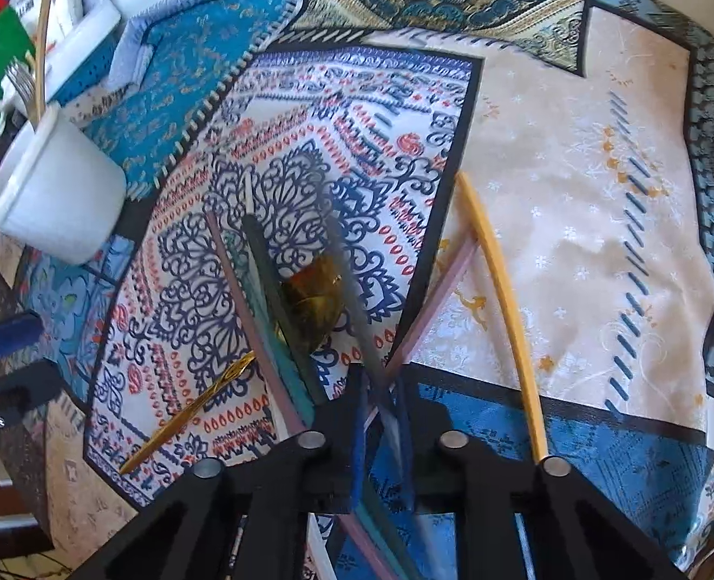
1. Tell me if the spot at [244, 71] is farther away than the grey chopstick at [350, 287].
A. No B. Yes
B
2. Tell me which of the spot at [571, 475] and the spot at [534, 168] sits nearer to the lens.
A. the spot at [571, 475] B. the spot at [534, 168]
A
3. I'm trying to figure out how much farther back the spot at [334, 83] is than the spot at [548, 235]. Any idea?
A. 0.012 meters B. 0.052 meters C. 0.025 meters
B
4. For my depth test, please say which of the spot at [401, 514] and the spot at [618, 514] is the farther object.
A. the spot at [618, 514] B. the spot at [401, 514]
B
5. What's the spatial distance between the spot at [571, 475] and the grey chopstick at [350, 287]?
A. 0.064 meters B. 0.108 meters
B
